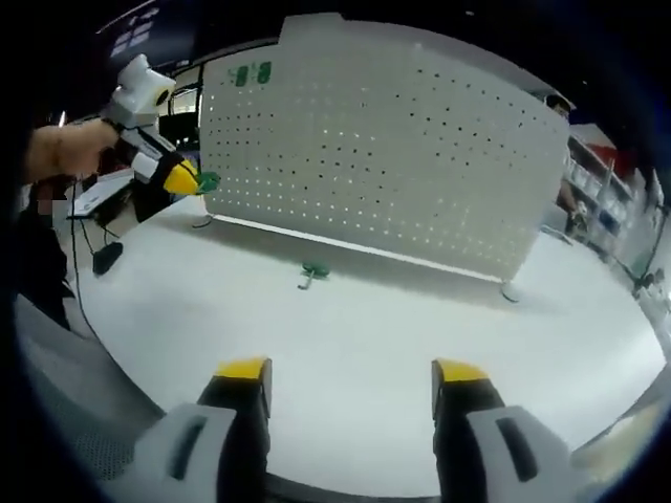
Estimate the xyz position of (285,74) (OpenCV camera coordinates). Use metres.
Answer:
(-0.105, -0.305, 0.265)

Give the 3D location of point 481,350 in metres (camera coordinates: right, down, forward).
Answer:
(0.183, 0.128, 0.246)

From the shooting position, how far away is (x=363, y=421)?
0.167 meters

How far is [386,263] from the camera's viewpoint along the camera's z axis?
1.293ft

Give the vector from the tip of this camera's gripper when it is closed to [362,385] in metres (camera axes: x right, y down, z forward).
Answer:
(0.003, 0.077, 0.075)

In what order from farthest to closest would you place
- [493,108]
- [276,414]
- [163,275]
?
[163,275], [493,108], [276,414]

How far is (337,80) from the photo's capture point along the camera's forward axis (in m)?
0.262

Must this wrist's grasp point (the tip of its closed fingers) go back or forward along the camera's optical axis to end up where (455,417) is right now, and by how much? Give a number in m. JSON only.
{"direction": "back", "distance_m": 0.074}

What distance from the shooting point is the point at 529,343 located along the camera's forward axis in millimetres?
252

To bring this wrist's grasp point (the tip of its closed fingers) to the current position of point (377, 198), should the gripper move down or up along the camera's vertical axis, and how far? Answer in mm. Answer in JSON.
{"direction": "up", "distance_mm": 153}

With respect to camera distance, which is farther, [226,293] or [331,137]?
[331,137]

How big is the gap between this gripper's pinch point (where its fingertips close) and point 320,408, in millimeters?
108

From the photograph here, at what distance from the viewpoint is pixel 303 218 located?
408 millimetres

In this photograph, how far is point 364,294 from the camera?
1.045 ft

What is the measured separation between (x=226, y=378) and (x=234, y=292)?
231mm

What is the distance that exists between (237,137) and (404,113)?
0.996ft

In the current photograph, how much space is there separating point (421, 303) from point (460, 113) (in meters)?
0.300

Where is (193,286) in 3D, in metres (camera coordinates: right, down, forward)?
(-0.237, 0.044, 0.276)

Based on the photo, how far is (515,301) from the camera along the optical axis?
342 mm

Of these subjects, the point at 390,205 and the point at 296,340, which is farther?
the point at 390,205

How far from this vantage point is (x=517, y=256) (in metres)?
0.349

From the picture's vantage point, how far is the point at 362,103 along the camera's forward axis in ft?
0.911

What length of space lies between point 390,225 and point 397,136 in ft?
0.503

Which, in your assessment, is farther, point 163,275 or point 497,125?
point 163,275

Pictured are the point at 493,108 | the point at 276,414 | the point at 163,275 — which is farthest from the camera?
the point at 163,275

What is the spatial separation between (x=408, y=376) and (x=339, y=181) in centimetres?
30.7

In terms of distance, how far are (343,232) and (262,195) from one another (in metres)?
0.175
